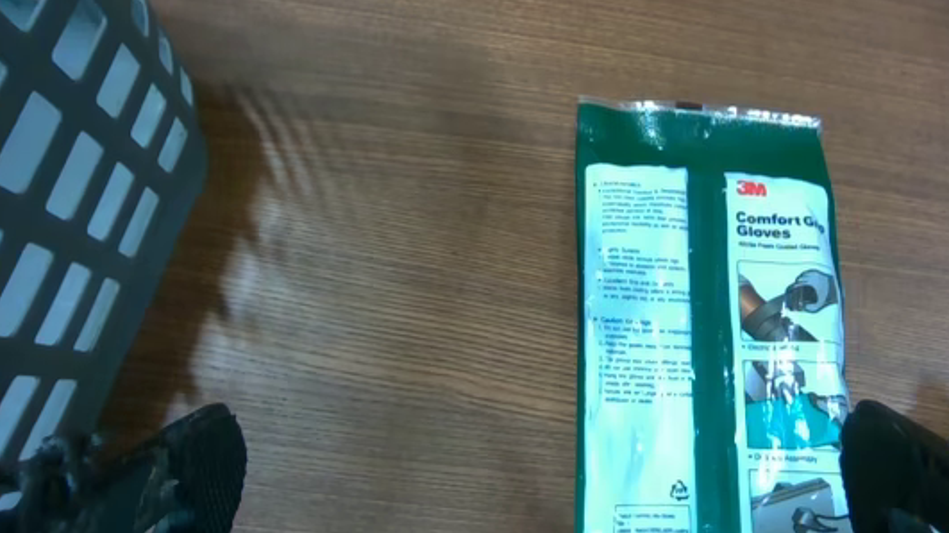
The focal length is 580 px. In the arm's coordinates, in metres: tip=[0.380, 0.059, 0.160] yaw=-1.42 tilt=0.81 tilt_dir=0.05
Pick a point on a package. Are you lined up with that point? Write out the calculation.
Package: at (713, 389)
Going straight down, the gripper lands at: (505, 440)
Offset right in the picture ≈ 0.092 m
Offset up in the picture ≈ 0.021 m
Picture right, in the arm's axes = (cos(yaw), sin(yaw)) = (cos(-1.42), sin(-1.42)) = (0.150, -0.989)
Picture up, in the arm's axes = (-sin(yaw), cos(yaw)) = (0.989, 0.150)
Move = offset right · picture right + offset up · picture up = 0.092 · (0.150, -0.989) + 0.021 · (0.989, 0.150) = (0.035, -0.088) m
Target = tip + move = (0.380, 0.059) + (0.035, -0.088) = (0.415, -0.029) m
Length of the move = √(0.035² + (-0.088)²) = 0.095 m
Lined up (within 0.02 m)? 0.095 ≥ 0.02, so no
